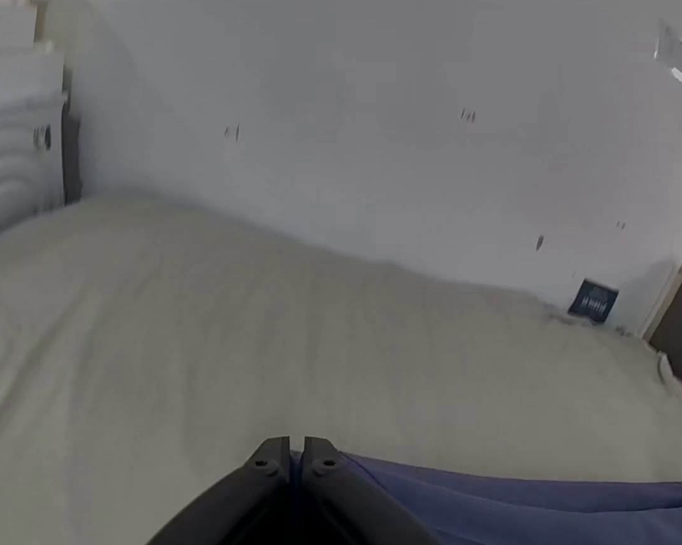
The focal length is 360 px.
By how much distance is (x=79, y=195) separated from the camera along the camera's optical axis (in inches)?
43.75

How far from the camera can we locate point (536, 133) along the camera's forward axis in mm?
881

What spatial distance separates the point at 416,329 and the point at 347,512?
682 millimetres

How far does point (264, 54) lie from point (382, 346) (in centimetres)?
83.4

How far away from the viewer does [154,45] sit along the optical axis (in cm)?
87.1

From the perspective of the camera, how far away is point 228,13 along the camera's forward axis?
2.700 ft

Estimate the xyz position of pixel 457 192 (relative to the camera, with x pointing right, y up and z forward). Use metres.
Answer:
(0.335, 0.229, 0.984)

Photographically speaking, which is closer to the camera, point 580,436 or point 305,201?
point 580,436

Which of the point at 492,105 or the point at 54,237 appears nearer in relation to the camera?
the point at 54,237

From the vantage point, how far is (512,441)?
1.641 ft

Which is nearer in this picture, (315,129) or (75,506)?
(75,506)

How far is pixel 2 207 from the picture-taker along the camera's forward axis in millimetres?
710

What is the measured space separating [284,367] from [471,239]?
738 millimetres

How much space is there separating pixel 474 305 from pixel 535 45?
747 mm

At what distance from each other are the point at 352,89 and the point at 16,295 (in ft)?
3.057

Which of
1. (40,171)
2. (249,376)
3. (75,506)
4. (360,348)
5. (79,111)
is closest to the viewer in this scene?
(75,506)

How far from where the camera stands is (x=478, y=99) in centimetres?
86.7

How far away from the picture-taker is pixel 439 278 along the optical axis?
1.097 m

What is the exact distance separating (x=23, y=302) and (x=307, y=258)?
660mm

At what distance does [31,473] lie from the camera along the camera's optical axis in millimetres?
250

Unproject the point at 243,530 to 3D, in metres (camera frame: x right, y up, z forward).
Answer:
(-0.020, -0.056, 0.062)

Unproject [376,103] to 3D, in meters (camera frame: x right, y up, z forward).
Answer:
(0.107, 0.461, 0.908)

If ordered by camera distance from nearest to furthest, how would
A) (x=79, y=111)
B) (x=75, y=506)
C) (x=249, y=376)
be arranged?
1. (x=75, y=506)
2. (x=249, y=376)
3. (x=79, y=111)
